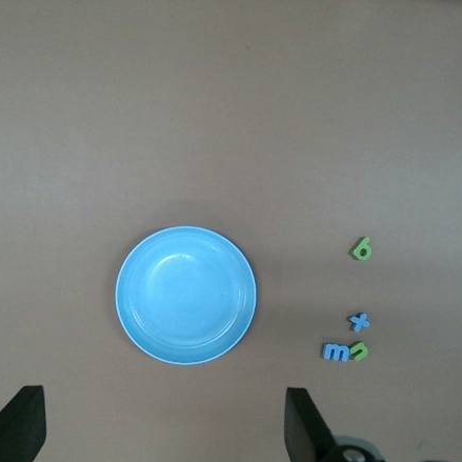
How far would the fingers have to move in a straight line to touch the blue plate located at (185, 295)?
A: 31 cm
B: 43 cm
B
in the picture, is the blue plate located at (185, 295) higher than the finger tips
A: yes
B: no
A
